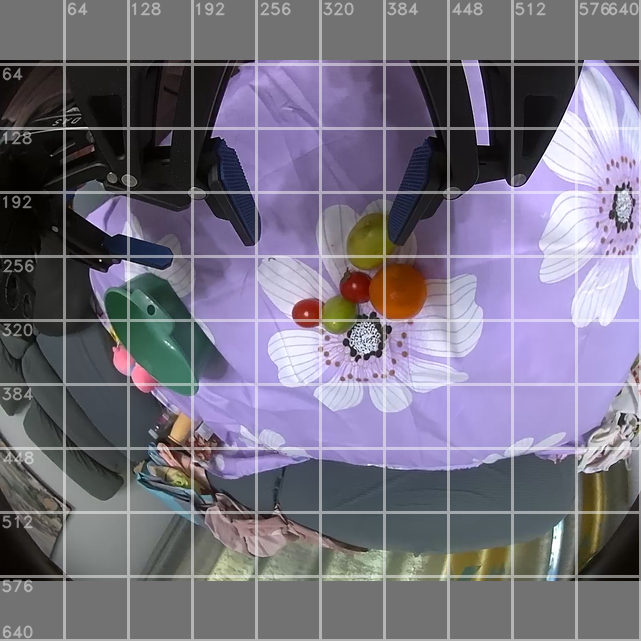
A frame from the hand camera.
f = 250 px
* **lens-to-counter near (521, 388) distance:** 21.4 centimetres.
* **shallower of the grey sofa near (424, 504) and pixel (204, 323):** Pixel (204, 323).
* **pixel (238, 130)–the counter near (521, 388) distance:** 38.7 centimetres.
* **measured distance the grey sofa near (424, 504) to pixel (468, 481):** 10.7 centimetres.
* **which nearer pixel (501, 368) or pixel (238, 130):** Pixel (238, 130).
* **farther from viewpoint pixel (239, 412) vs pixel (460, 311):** Pixel (239, 412).
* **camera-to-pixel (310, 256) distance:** 22.0 centimetres.
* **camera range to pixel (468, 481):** 35.4 centimetres.
